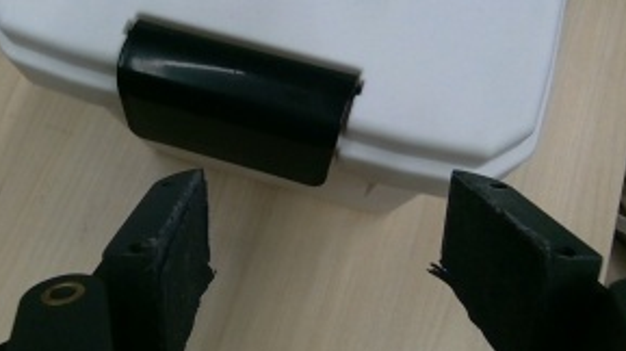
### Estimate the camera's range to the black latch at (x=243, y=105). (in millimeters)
133 millimeters.

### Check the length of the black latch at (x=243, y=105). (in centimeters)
6.6 centimeters.

